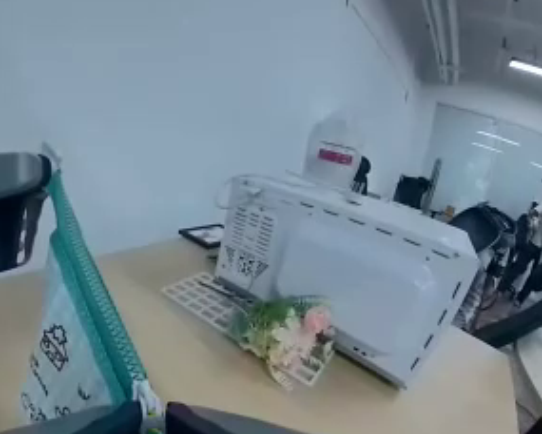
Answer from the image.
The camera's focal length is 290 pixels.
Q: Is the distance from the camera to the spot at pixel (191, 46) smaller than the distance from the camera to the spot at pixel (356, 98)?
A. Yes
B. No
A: A. Yes
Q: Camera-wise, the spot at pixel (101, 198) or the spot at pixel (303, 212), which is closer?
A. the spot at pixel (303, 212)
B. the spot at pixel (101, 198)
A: A. the spot at pixel (303, 212)
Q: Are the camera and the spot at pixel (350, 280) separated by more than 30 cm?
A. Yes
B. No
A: A. Yes
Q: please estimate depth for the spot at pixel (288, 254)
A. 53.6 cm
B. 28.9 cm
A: A. 53.6 cm
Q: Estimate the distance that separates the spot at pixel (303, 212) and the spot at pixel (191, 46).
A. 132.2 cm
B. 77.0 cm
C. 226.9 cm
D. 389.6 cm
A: B. 77.0 cm
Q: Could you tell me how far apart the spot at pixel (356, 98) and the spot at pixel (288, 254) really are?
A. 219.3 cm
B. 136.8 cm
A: A. 219.3 cm
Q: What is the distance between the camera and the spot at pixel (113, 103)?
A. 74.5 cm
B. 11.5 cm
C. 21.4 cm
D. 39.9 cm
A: A. 74.5 cm
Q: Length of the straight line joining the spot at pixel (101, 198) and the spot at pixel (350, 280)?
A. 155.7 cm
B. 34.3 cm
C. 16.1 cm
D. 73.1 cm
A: D. 73.1 cm
